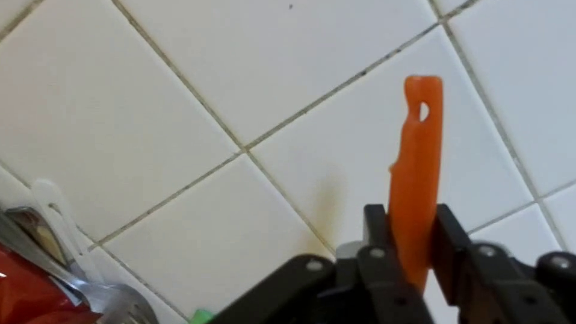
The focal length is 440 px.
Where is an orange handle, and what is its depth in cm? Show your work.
Position in the image: (415, 167)
Endpoints: (390, 181), (437, 185)
Span in the image = sqrt((437 - 390)**2 + (185 - 181)**2) = 47 px
Actual span ~ 1.7 cm
Distance = focal length * actual span / span in the image = 440 * 1.7 / 47 = 15.9 cm
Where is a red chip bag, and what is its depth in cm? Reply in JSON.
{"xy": [17, 323], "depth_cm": 24.3}
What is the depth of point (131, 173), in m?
0.235
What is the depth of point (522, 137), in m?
0.216
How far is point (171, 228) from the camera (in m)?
0.252
